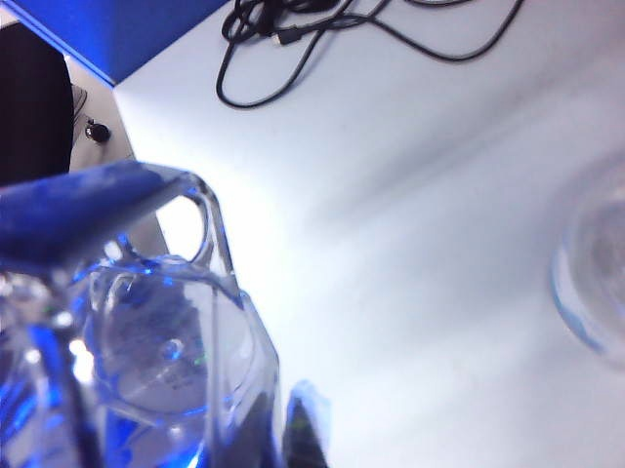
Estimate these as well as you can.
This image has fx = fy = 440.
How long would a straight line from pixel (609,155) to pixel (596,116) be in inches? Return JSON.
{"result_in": 1.0}

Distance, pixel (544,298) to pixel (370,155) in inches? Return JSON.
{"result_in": 5.6}

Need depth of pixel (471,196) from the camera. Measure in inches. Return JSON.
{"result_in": 11.1}

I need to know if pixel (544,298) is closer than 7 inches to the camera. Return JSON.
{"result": false}

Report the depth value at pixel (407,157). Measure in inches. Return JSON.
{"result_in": 12.0}

